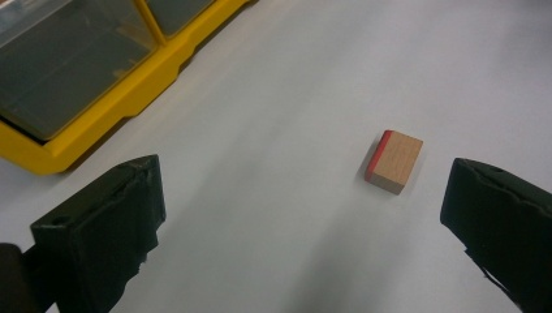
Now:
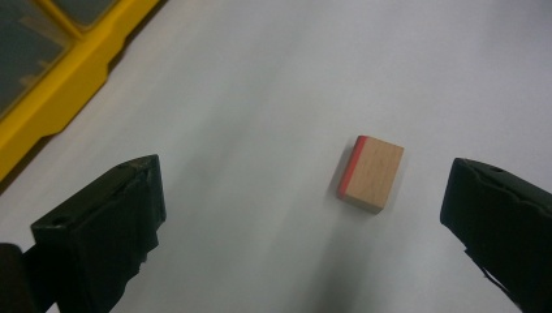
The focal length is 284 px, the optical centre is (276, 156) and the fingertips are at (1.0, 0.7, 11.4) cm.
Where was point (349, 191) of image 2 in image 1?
[376, 170]
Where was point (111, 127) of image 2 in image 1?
[177, 114]
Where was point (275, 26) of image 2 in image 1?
[319, 43]
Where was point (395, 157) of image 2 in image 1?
[415, 147]
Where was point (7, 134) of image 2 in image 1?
[100, 111]
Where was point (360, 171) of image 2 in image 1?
[385, 157]
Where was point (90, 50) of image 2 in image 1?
[169, 53]
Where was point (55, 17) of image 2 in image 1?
[150, 26]
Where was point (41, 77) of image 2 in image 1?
[130, 71]
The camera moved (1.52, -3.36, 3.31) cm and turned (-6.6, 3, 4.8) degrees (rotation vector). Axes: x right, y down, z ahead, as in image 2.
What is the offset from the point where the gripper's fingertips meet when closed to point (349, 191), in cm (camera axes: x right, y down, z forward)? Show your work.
In image 1: (376, 170)
Lens distortion: small
With the camera's turn undone = (376, 170) rotated by (6.6, -3, -4.8) degrees = (359, 130)
Shift in y = 130 - 191 = -61 px
Pixels from centre = 130 - 156 = -26 px
Depth = (focal length * move down - pixels from centre * move ahead) / shift = (284 * (-3.36) - (-26) * 3.31) / (-61) = (-954.24 - (-86.06)) / (-61) = -868.18 / (-61) = 14.2 cm
Right of the camera = (x - centre x) * depth / focal length = (349 - 276) * 14.2 / 284 = 3.6 cm
Down from the camera = (y - centre y) * depth / focal length = (191 - 156) * 14.2 / 284 = 1.8 cm
Offset = (right, down, depth) - fingertips = (3.6, 1.8, 14.2) - (1.0, 0.7, 11.4) = (2.6, 1.1, 2.8) cm
Would closing now pinch that exact spot? no
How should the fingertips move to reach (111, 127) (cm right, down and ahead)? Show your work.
In image 1: (177, 114)
Lens distortion: small
With the camera's turn undone = (177, 114) rotated by (6.6, -3, -4.8) degrees = (153, 88)
Shift in x = 153 - 111 = 42 px
Pixels from centre = 153 - 276 = -123 px
Depth = (focal length * move right - pixels from centre * move ahead) / shift = (284 * 1.52 - (-123) * 3.31) / 42 = (431.68 - (-407.13)) / 42 = 838.81 / 42 = 20.0 cm
Right of the camera = (x - centre x) * depth / focal length = (111 - 276) * 20.0 / 284 = -11.6 cm
Down from the camera = (y - centre y) * depth / focal length = (127 - 156) * 20.0 / 284 = -2.0 cm
Offset = (right, down, depth) - fingertips = (-11.6, -2.0, 20.0) - (1.0, 0.7, 11.4) = (-12.6, -2.7, 8.6) cm
Would closing now pinch that exact spot? no
